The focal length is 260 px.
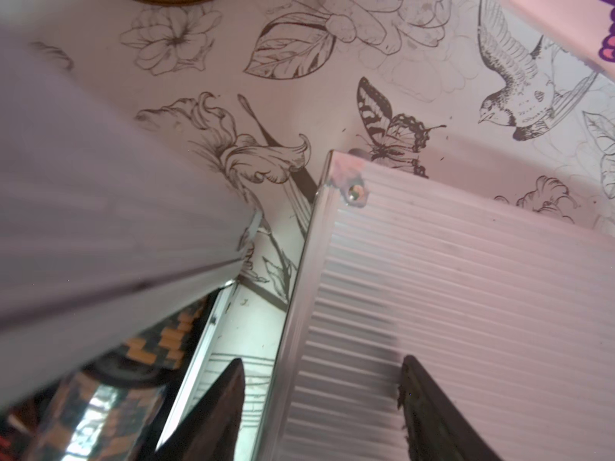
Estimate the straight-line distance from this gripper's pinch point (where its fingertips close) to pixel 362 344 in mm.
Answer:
17

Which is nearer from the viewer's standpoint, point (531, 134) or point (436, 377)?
point (436, 377)

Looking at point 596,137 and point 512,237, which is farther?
point 596,137

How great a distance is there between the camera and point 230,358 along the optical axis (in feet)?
0.507

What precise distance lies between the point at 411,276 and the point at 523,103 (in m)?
0.187

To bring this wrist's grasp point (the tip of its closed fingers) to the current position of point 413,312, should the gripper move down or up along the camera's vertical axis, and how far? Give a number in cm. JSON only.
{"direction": "up", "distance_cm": 1.9}

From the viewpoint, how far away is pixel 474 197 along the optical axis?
0.360ft

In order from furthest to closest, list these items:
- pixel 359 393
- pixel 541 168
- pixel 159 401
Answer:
pixel 541 168
pixel 159 401
pixel 359 393

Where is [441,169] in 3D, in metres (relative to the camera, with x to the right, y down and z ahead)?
(0.095, -0.040, 0.177)

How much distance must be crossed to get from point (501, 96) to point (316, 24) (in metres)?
0.148

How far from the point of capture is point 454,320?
10.0cm

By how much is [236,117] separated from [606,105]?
289mm

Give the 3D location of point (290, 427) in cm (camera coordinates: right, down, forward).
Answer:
(-0.5, 6.4, 9.2)

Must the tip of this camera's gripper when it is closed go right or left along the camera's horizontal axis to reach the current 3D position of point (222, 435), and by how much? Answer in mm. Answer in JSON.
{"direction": "left", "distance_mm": 31}

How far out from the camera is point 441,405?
2.73 inches

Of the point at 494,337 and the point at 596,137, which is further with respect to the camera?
the point at 596,137

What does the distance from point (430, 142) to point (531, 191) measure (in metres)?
0.082

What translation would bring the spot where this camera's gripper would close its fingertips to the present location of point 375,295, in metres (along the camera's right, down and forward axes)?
(0.020, -0.026, 0.004)

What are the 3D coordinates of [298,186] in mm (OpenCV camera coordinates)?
(-5, -27, 170)

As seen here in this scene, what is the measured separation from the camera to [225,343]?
15.5cm

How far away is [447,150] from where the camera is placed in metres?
0.179

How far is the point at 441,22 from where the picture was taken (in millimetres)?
192

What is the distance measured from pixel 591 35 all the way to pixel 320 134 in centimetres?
25.5

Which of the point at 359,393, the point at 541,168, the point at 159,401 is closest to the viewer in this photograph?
the point at 359,393

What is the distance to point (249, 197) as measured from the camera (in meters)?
0.166

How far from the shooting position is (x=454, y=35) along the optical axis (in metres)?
0.191

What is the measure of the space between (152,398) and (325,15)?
0.778 feet
